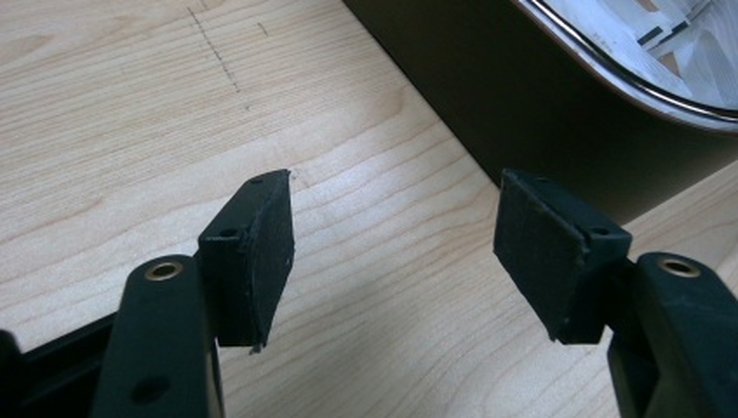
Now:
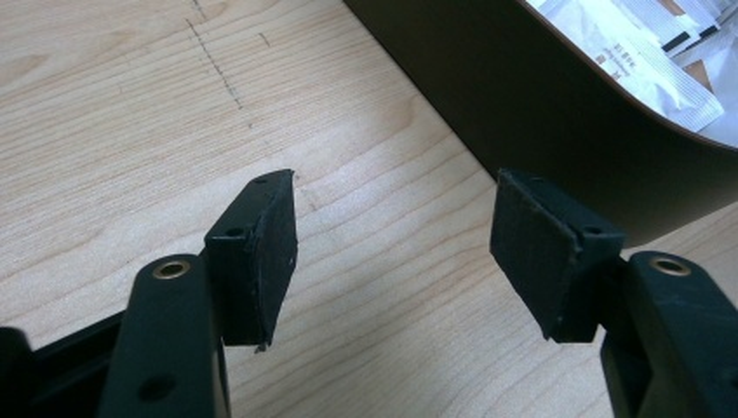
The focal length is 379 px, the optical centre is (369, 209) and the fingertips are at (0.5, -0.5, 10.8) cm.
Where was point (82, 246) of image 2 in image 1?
[82, 214]
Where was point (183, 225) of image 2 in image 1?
[181, 197]
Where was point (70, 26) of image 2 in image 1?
[74, 10]
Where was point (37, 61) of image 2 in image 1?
[41, 41]
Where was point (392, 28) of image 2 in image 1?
[385, 21]
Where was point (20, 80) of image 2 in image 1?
[24, 58]
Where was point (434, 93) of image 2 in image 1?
[424, 84]
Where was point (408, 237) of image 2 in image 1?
[396, 214]
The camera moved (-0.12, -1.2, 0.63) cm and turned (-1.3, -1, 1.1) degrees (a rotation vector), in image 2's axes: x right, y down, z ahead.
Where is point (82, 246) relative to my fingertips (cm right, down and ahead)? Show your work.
Match in image 1: (82, 214)
Lens distortion: small
Without the rotation = (82, 214) rotated by (1.3, 1, -1.1) degrees = (92, 211)
Disparity in y = 211 - 246 = -35 px
Pixels from centre = 211 - 209 = 2 px
Depth = (focal length * move down - pixels from centre * move ahead) / disparity = (379 * (-1.2) - 2 * 0.63) / (-35) = (-454.8 - 1.26) / (-35) = -456.06 / (-35) = 13.0 cm
Right of the camera = (x - centre x) * depth / focal length = (82 - 369) * 13.0 / 379 = -9.8 cm
Down from the camera = (y - centre y) * depth / focal length = (246 - 209) * 13.0 / 379 = 1.3 cm
Offset = (right, down, depth) - fingertips = (-9.8, 1.3, 13.0) - (0.5, -0.5, 10.8) = (-10.3, 1.8, 2.2) cm
Would the fingertips close on that exact spot? no
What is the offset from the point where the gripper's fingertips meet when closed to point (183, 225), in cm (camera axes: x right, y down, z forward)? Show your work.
Match in image 1: (181, 197)
Lens distortion: small
Without the rotation = (181, 197) rotated by (1.3, 1, -1.1) degrees = (189, 192)
Disparity in y = 192 - 225 = -33 px
Pixels from centre = 192 - 209 = -17 px
Depth = (focal length * move down - pixels from centre * move ahead) / disparity = (379 * (-1.2) - (-17) * 0.63) / (-33) = (-454.8 - (-10.71)) / (-33) = -444.09 / (-33) = 13.5 cm
Right of the camera = (x - centre x) * depth / focal length = (183 - 369) * 13.5 / 379 = -6.6 cm
Down from the camera = (y - centre y) * depth / focal length = (225 - 209) * 13.5 / 379 = 0.6 cm
Offset = (right, down, depth) - fingertips = (-6.6, 0.6, 13.5) - (0.5, -0.5, 10.8) = (-7.1, 1.1, 2.7) cm
Would the fingertips close on that exact spot? no
